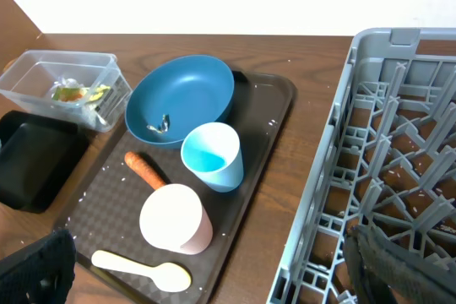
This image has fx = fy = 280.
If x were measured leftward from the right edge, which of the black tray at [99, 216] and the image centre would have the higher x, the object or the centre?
the object
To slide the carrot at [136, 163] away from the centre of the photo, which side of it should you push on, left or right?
right
